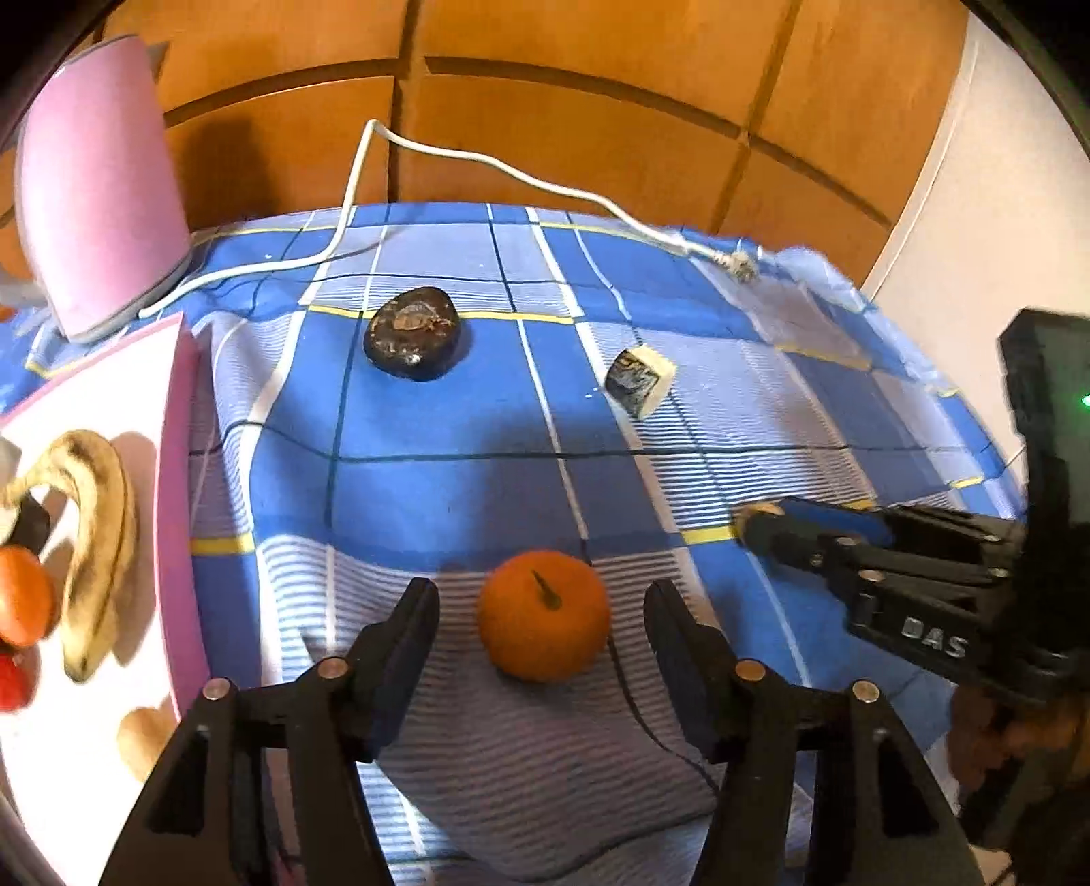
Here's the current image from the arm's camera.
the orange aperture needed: 3.8 cm
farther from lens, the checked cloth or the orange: the checked cloth
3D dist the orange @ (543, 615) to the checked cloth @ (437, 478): 7.6 cm
